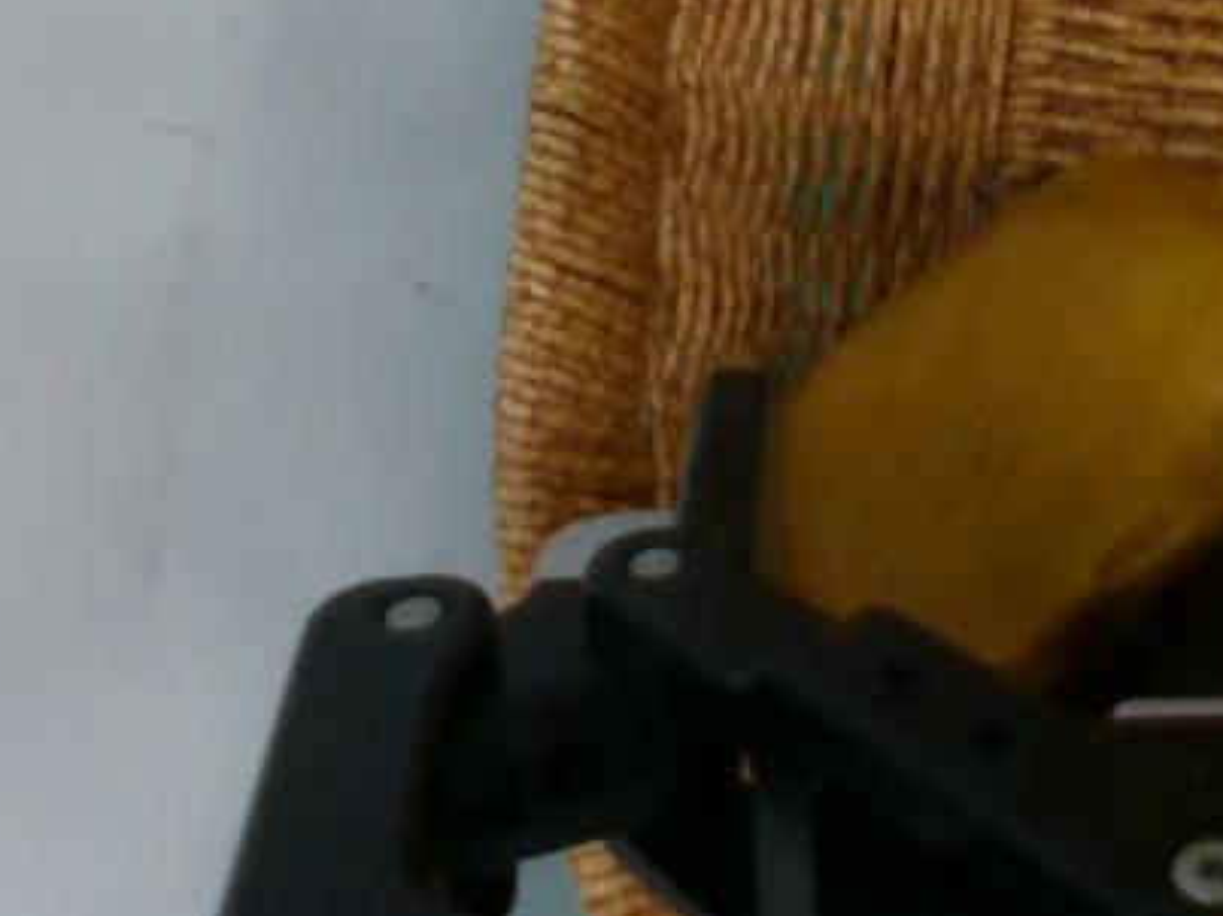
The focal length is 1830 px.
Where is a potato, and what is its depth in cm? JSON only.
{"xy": [1069, 407], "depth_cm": 22.3}
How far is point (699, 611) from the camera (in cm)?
12.9
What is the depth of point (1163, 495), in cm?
22.0
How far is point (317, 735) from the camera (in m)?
0.12
